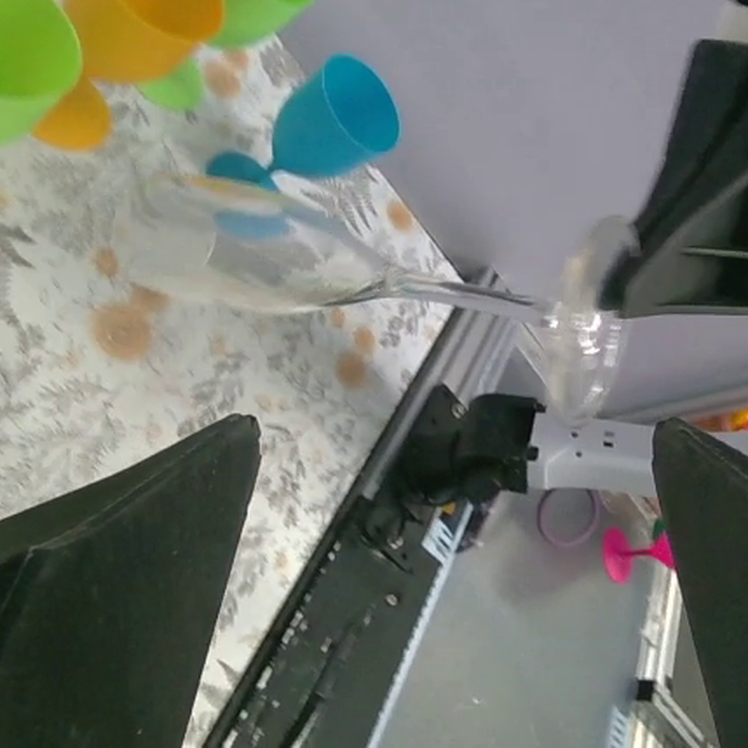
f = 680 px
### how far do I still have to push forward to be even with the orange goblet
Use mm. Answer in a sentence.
The forward offset of the orange goblet from the gripper's fingertips along the approach axis is 320 mm.

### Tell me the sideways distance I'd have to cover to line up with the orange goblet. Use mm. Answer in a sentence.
The off-center distance of the orange goblet from the gripper centerline is 200 mm to the left.

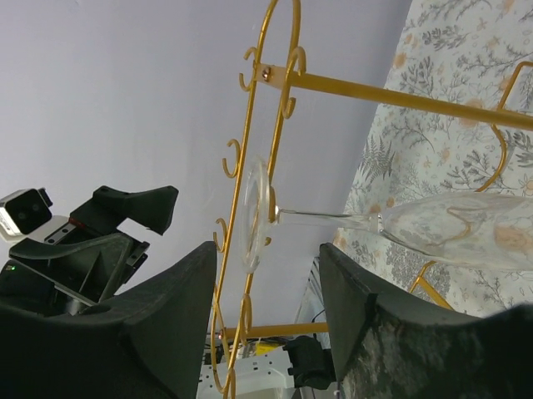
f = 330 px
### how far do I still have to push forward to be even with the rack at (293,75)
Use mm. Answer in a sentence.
The forward offset of the rack from the gripper's fingertips along the approach axis is 88 mm.

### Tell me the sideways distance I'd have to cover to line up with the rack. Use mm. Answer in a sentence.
The off-center distance of the rack from the gripper centerline is 14 mm to the right.

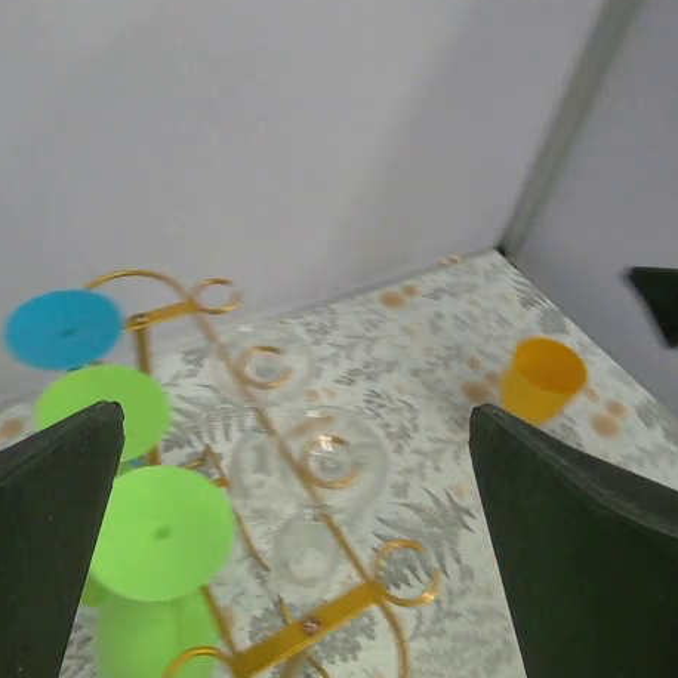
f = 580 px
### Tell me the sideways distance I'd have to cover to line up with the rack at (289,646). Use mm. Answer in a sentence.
The off-center distance of the rack from the gripper centerline is 5 mm to the left.

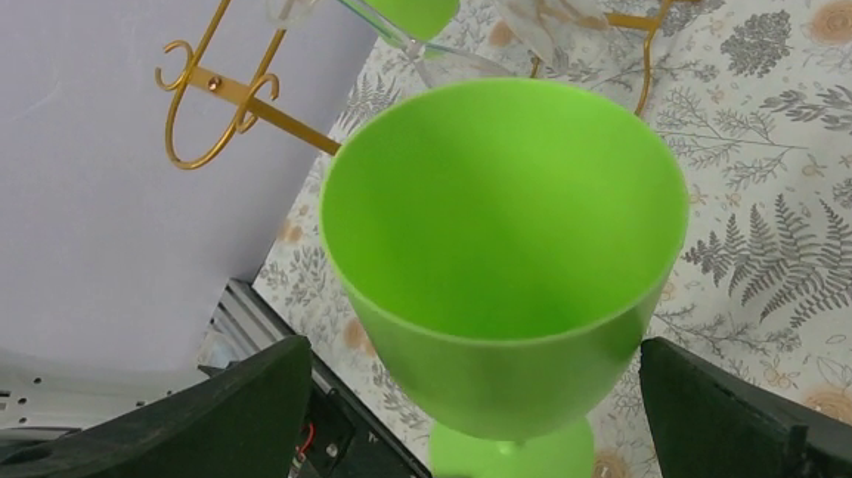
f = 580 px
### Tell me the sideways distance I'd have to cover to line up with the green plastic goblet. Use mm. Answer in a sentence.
The off-center distance of the green plastic goblet from the gripper centerline is 9 mm to the right.

